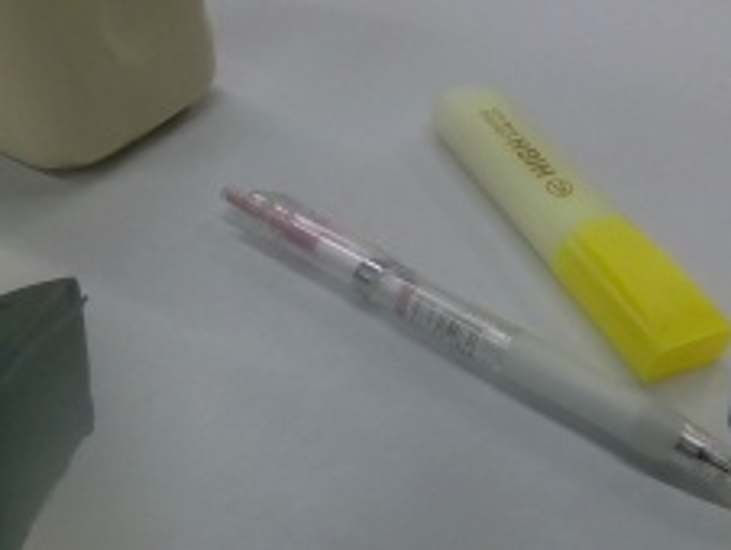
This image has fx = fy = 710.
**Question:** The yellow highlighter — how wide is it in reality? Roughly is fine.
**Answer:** approx. 2 cm

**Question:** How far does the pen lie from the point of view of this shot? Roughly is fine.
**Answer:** approx. 15 cm

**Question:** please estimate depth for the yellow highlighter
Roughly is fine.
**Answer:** approx. 15 cm

